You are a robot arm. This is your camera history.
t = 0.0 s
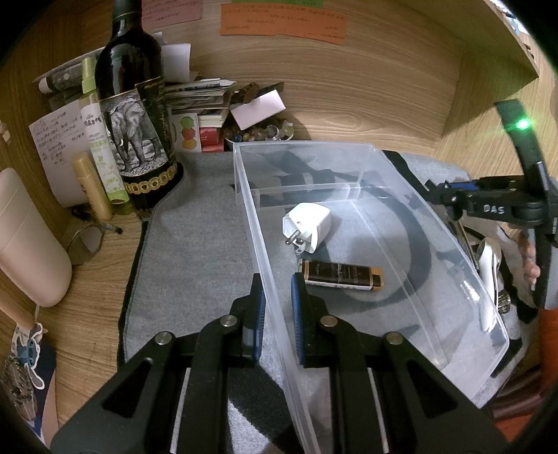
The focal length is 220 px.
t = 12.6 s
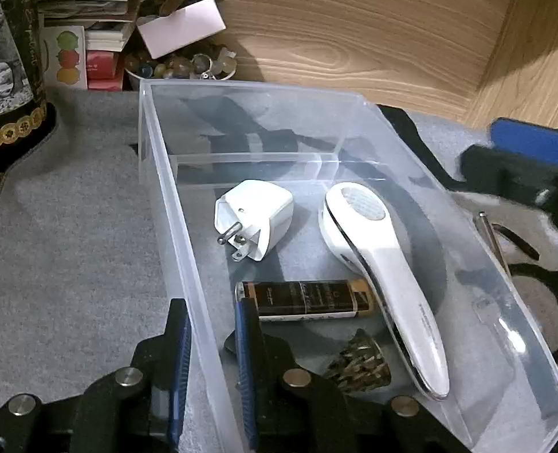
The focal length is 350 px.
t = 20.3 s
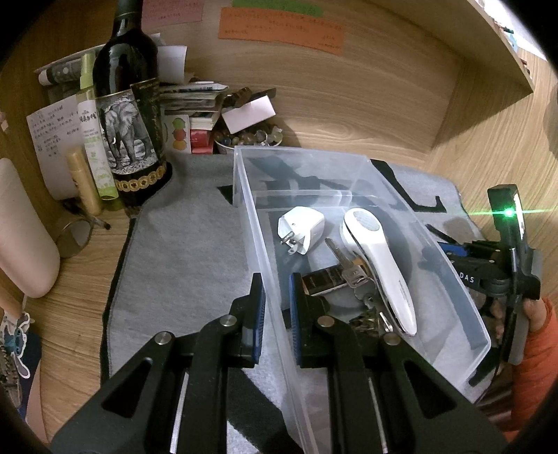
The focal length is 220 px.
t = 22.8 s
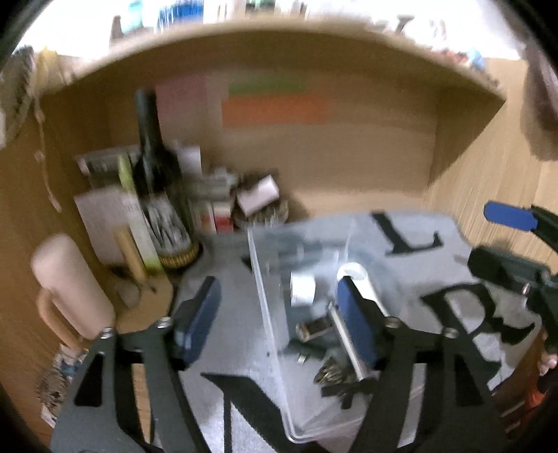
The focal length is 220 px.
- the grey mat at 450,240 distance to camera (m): 0.370
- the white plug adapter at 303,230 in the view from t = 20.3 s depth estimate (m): 0.194
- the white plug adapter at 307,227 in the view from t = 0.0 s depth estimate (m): 0.183
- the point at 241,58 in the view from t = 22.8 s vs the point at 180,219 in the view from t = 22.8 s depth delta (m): 0.041
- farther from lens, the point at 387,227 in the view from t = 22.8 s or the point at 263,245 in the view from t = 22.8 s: point at 387,227 in the view from t = 22.8 s
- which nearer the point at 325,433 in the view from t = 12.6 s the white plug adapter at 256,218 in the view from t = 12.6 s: point at 325,433 in the view from t = 12.6 s
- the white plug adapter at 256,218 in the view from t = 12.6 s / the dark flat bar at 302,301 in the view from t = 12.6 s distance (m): 0.051
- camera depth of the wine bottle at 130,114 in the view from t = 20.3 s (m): 0.139
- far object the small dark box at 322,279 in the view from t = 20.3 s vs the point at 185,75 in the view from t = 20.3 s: point at 185,75 in the view from t = 20.3 s
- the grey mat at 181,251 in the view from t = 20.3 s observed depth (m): 0.197
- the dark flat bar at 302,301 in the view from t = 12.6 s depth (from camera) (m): 0.187
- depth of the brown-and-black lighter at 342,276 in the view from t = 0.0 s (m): 0.175
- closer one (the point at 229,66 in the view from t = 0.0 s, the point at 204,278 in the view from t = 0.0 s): point at 204,278 in the view from t = 0.0 s
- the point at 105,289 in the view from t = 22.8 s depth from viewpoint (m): 0.287
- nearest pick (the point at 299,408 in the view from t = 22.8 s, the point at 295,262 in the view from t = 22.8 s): point at 299,408 in the view from t = 22.8 s
